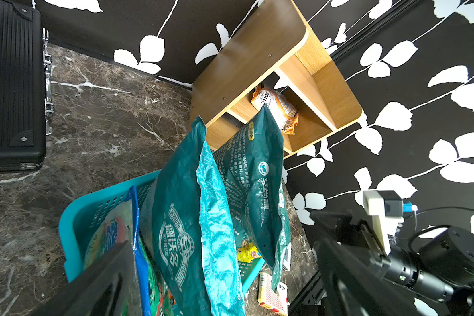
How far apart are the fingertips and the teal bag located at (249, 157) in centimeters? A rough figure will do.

18cm

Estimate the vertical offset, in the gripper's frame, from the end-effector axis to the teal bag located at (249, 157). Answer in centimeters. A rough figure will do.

5cm down

